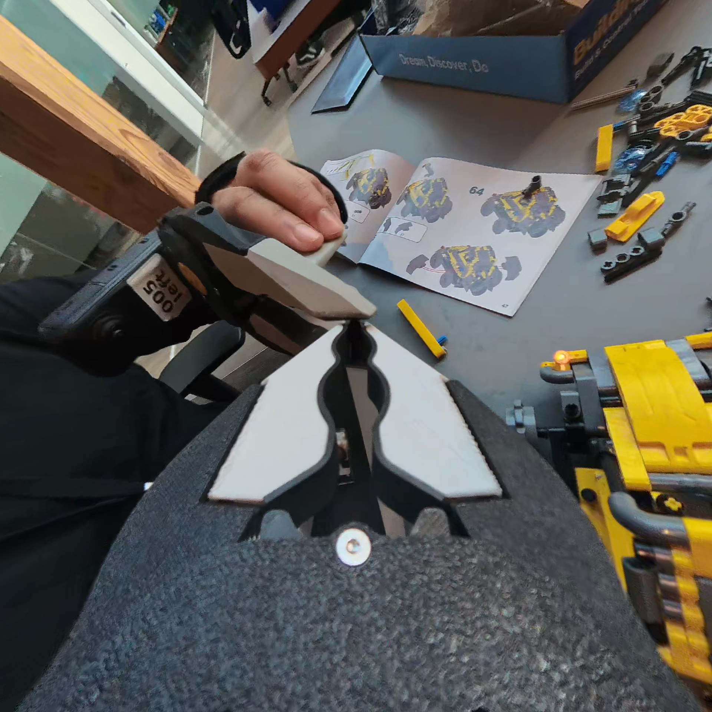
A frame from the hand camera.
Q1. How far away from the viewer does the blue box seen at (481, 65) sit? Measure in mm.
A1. About 294 mm.

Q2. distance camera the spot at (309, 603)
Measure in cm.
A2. Close to 4.5 cm.

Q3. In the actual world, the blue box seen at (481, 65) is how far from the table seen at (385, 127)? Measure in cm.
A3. About 13.8 cm apart.

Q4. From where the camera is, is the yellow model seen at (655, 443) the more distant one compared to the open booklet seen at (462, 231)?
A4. no

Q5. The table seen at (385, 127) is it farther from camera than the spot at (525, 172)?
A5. yes

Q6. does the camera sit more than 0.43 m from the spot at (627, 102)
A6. no

